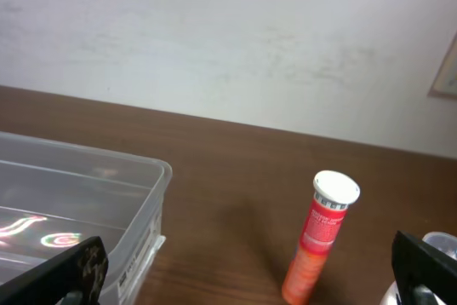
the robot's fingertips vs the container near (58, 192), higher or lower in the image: Lower.
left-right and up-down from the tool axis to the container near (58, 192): Left by 19.7 centimeters / down by 9.4 centimeters.
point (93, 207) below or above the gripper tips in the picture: Above.
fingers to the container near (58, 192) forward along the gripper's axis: 17.8 centimeters.
